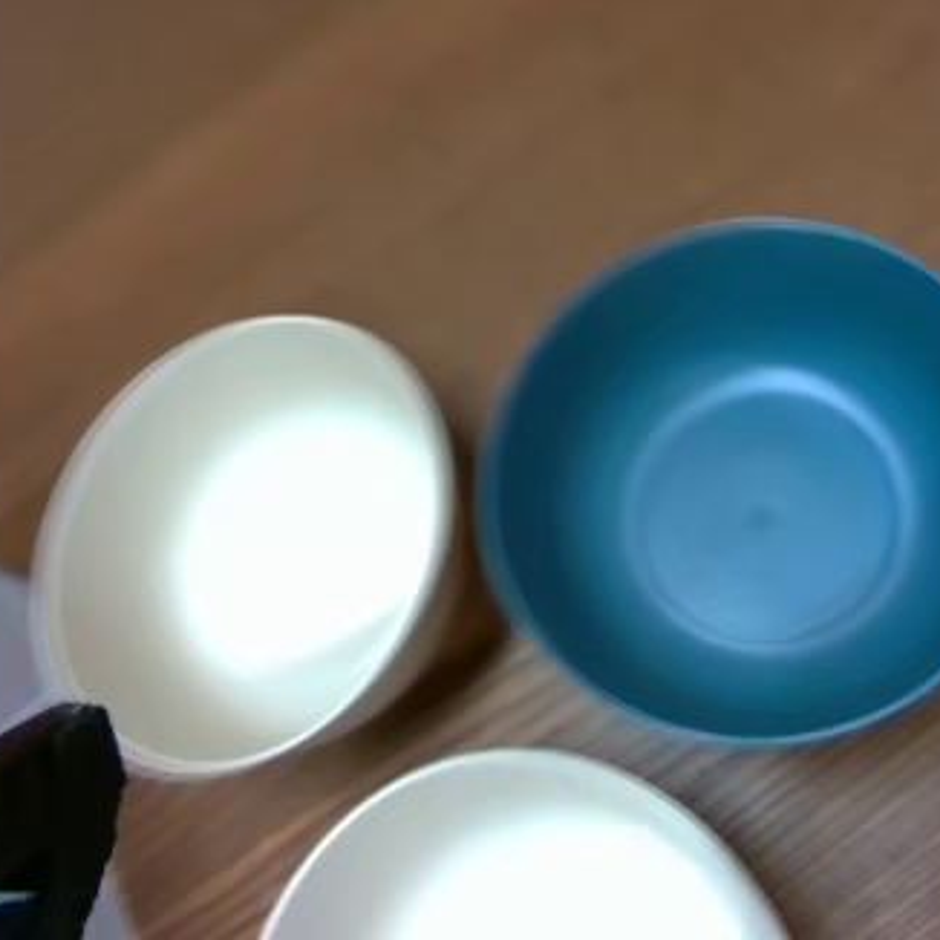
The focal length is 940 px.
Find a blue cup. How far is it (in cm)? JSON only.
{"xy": [765, 454], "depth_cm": 35.1}
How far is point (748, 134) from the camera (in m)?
0.409
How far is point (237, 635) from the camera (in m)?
0.395
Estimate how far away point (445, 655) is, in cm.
36.3
